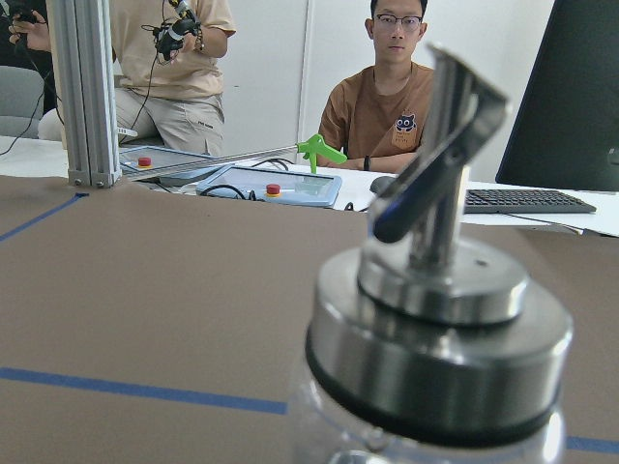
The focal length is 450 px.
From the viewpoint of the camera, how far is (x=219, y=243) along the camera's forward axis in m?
0.51

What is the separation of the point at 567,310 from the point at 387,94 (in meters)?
1.22

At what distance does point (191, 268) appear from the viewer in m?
0.45

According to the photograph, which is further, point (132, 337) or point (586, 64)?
point (586, 64)

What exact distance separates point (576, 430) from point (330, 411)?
23.6cm

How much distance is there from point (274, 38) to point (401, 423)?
245.5 cm

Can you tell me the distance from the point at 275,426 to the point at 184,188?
2.634ft

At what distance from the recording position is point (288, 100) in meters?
2.43

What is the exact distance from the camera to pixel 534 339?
0.11m

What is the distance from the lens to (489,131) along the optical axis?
0.388 ft

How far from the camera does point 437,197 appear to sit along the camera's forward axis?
0.394 feet

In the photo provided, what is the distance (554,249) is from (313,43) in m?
2.04

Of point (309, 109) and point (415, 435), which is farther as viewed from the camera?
point (309, 109)

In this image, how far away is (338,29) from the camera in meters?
2.30

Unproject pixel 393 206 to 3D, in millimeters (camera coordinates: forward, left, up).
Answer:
(122, -22, 7)

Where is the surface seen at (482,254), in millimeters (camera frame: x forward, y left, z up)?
(135, -52, -7)

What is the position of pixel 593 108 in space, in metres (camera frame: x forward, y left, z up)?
(0.689, -0.437, 0.188)

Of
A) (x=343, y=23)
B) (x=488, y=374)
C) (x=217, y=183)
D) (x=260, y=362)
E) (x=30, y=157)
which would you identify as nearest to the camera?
(x=488, y=374)

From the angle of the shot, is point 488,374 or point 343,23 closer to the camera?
point 488,374

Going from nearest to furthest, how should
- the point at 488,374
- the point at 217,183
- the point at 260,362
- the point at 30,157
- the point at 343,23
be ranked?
the point at 488,374 → the point at 260,362 → the point at 217,183 → the point at 30,157 → the point at 343,23

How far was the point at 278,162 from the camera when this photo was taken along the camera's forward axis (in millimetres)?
1229

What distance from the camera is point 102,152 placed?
61.9 cm

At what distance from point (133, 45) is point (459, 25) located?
158.0 cm
